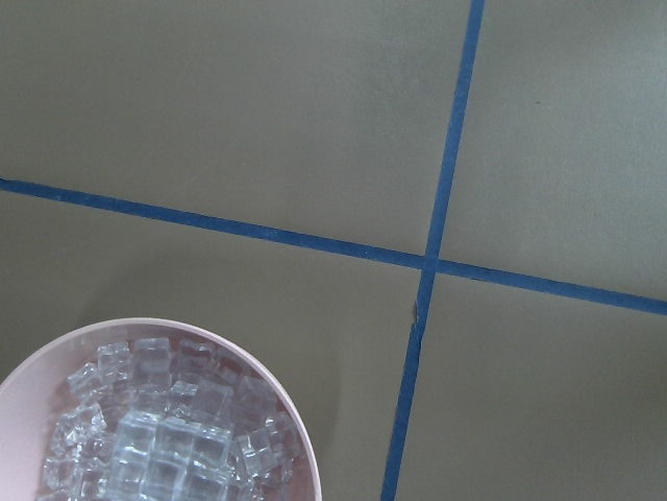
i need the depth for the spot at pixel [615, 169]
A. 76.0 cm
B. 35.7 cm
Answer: B
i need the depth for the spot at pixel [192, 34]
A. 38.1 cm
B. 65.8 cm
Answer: A
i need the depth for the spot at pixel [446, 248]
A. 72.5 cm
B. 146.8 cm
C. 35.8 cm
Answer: C
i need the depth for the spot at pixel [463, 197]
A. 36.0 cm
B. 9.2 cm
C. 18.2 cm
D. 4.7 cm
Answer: A
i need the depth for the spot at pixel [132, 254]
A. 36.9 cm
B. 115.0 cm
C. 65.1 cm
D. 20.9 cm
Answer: A
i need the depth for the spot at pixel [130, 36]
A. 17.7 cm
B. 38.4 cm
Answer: B
